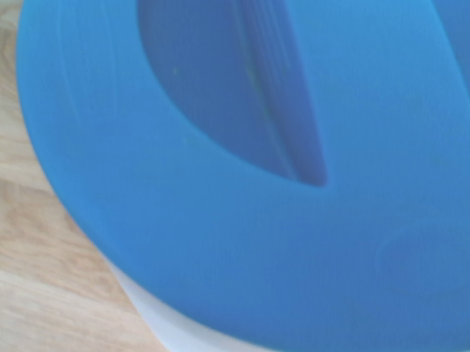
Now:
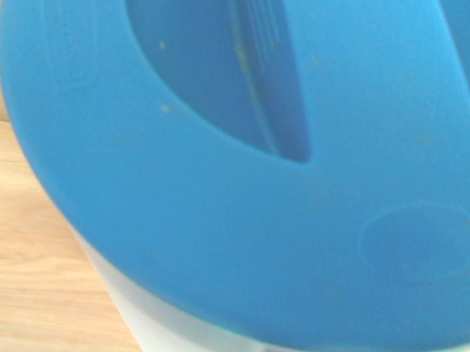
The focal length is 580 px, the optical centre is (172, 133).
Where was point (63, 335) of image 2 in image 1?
out of view
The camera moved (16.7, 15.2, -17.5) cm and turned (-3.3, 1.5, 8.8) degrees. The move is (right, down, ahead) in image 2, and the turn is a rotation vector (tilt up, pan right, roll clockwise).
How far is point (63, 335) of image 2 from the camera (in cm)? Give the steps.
Same point in image 1: out of view, so can't triangulate
Depth ≈ 42.0 cm
